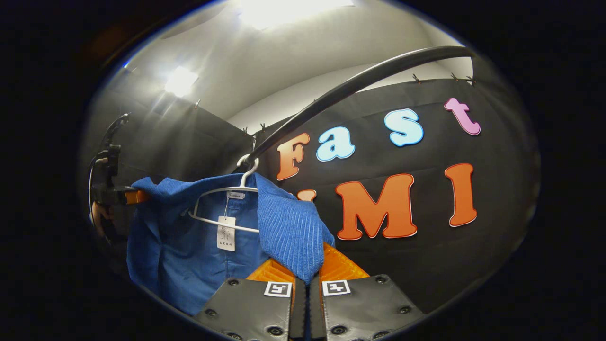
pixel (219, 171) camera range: 103 centimetres.
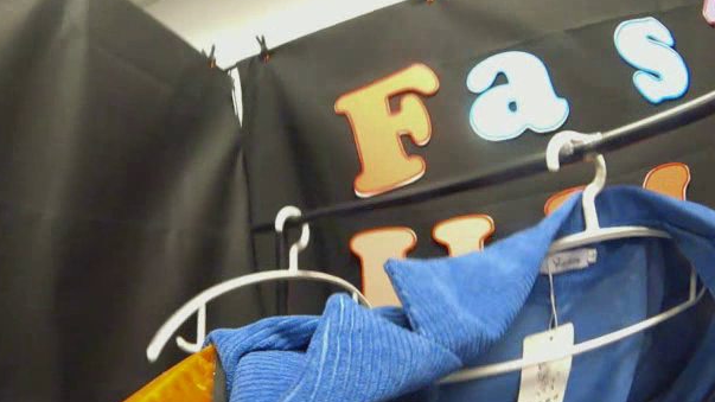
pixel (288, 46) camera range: 106 centimetres.
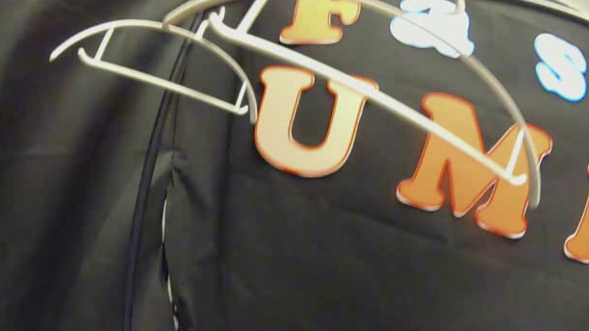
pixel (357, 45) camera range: 74 centimetres.
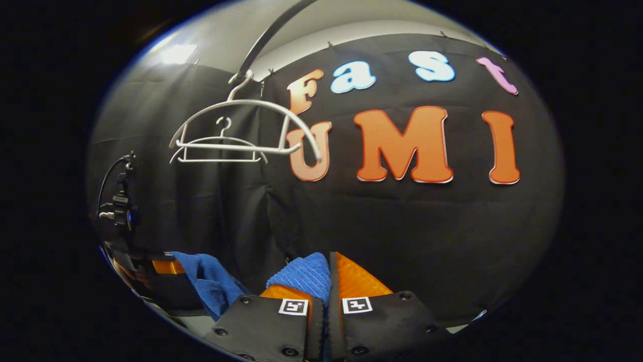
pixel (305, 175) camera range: 90 centimetres.
